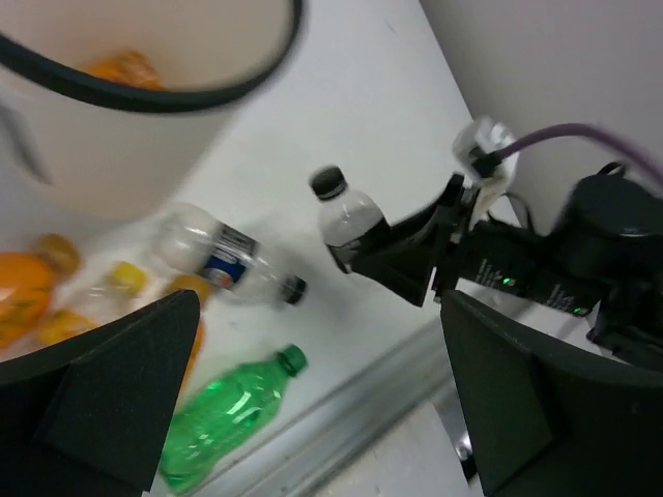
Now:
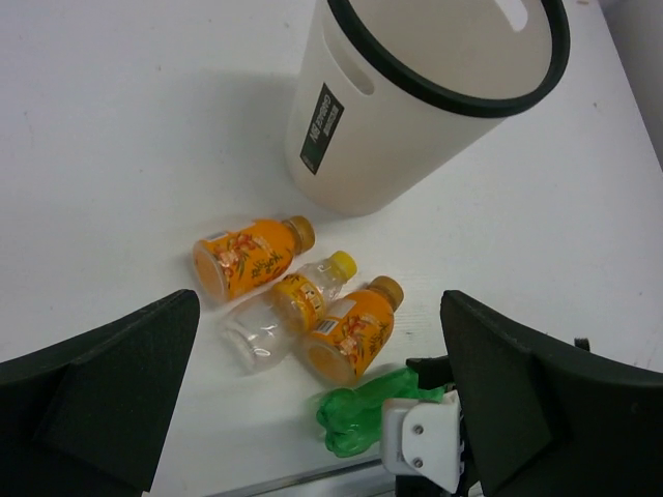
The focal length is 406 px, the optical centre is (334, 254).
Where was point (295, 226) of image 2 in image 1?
[47, 250]
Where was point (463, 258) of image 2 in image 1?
[272, 227]
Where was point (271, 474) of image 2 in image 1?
out of view
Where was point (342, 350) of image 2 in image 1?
hidden
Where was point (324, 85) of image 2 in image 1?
out of view
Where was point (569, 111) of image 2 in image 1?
[358, 39]
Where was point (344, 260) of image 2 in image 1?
[126, 272]
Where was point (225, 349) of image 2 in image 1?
out of view
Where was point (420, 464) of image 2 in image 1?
out of view
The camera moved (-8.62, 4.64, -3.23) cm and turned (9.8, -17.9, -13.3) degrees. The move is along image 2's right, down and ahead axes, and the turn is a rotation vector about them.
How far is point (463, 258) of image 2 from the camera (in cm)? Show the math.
In image 1: (272, 227)
Lens distortion: small
Without the rotation = (272, 227) rotated by (-9.8, 17.9, 13.3) degrees = (399, 298)
Disparity in x = 399 - 463 = -64 px
Pixels from centre = 399 - 334 = 65 px
Depth = (focal length * move right - pixels from centre * move ahead) / disparity = (406 * (-8.62) - 65 * (-3.23)) / (-64) = (-3499.72 - (-209.95)) / (-64) = -3289.77 / (-64) = 51.4 cm
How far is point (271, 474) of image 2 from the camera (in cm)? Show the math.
In image 1: out of view, so can't triangulate
Depth by eye ≈ 37.5 cm
